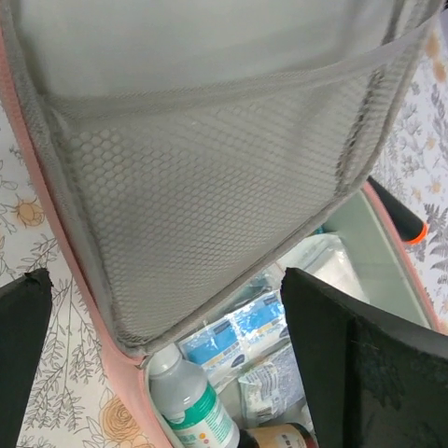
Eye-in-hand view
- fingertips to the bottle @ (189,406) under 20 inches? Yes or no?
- Yes.
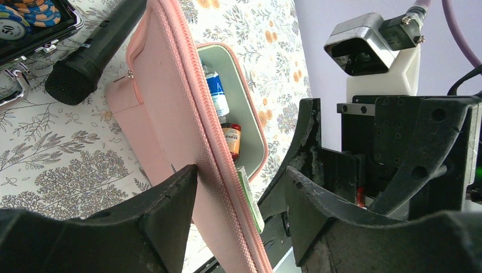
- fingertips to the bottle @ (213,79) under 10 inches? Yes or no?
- No.
